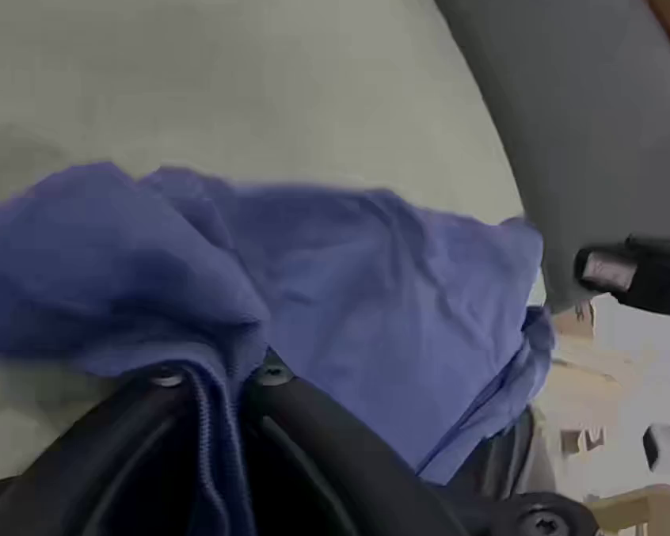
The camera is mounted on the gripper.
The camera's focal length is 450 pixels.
**Question:** Estimate the true distance between the spot at (435, 10) and the spot at (565, 210).
**Answer:** approx 0.570 m

**Question:** Camera distance of the spot at (461, 22)?
**Answer:** Approximately 1.046 m.

**Question:** I want to know how far the spot at (565, 210) is from the camera.
**Answer:** Looks like 0.979 m.

**Question:** Please estimate how far the spot at (550, 66) lies from the spot at (461, 22).
**Answer:** Around 0.267 m, point to point.

**Question:** what is distance of the spot at (550, 66) to the camera
**Answer:** 0.950 m or so.

**Question:** Please report the distance between the lens and the spot at (538, 227).
**Answer:** The depth is 1.016 m.

**Question:** Tell me the distance from the viewpoint to the spot at (595, 199).
**Answer:** The spot at (595, 199) sits about 0.942 m away.

**Question:** Tell me the distance between the spot at (591, 201) and the spot at (595, 199).
**Answer:** 0.012 m or so.

